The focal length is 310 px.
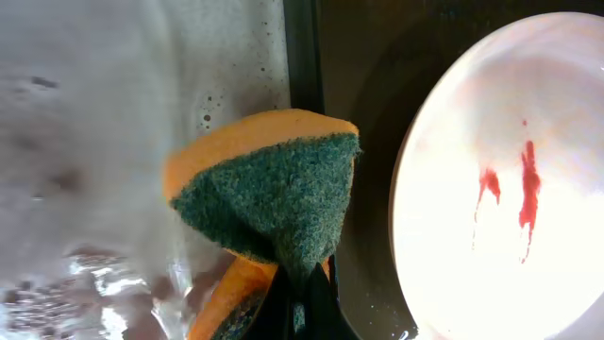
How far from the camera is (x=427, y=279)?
15.5 cm

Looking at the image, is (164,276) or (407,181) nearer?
(164,276)

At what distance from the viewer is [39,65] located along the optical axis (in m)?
0.111

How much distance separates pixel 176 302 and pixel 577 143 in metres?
0.220

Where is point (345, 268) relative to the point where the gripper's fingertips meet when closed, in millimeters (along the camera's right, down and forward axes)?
(22, 14, 54)

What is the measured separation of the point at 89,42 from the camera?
0.374ft

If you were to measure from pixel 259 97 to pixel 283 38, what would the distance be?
0.089 ft

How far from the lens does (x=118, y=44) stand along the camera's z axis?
116 millimetres

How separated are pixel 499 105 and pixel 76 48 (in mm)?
191

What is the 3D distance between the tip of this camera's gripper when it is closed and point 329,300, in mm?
28

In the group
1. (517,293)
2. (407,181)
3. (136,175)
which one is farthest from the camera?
(517,293)

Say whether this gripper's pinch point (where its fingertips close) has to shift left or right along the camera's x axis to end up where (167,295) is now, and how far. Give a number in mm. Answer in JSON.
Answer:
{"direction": "left", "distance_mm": 55}

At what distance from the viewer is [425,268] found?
15.5 centimetres

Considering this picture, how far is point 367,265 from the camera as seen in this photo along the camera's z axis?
0.496ft

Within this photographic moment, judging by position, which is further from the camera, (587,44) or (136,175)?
(587,44)

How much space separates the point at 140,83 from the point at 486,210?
0.174m

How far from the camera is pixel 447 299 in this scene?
6.25 inches

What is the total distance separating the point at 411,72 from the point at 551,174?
9.9 cm

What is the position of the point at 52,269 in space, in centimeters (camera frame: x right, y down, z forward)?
(-9.5, 3.7, 11.5)

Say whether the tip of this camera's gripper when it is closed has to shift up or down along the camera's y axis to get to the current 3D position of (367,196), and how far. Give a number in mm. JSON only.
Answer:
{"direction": "up", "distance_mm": 21}

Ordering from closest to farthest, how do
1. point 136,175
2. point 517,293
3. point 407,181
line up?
point 136,175 → point 407,181 → point 517,293

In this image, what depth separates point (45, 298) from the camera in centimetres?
11.5

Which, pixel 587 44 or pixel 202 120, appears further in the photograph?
pixel 587 44

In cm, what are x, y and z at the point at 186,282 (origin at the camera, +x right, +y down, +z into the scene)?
(-4.9, 4.7, 12.8)

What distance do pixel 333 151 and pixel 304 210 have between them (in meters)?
0.019

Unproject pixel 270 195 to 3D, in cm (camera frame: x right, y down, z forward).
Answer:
(-1.0, 0.7, 9.0)

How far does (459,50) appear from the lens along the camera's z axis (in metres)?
0.155
